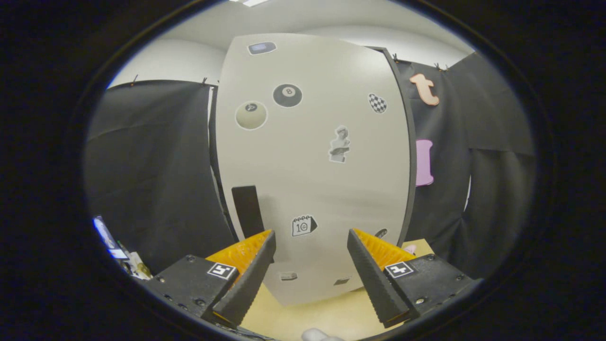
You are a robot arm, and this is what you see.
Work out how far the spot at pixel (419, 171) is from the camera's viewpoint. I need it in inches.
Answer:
29 inches
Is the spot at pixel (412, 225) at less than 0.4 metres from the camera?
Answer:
No
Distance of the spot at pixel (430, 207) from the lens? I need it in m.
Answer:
0.74 metres
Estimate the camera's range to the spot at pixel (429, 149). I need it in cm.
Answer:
70 centimetres
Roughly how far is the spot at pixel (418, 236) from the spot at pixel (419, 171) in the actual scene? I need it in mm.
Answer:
553 millimetres
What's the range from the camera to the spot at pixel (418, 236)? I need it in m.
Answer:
0.78 metres
